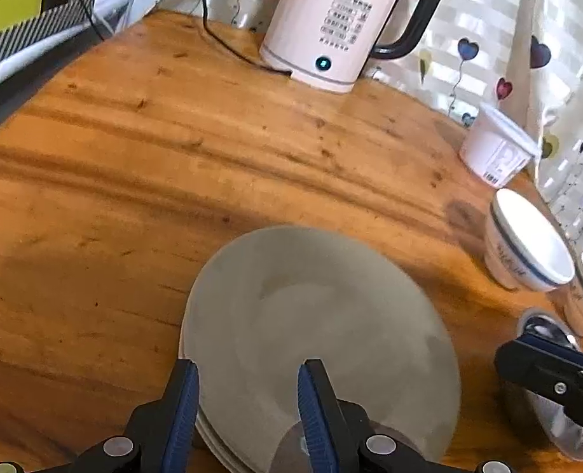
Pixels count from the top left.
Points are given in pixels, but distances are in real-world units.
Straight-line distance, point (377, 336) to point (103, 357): 0.140 m.
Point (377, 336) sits 0.201 m from the camera.
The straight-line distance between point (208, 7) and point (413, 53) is 0.372 m.
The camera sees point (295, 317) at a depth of 0.193 m.
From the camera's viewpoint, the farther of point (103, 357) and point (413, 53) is point (413, 53).
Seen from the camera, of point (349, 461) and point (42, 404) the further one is point (42, 404).
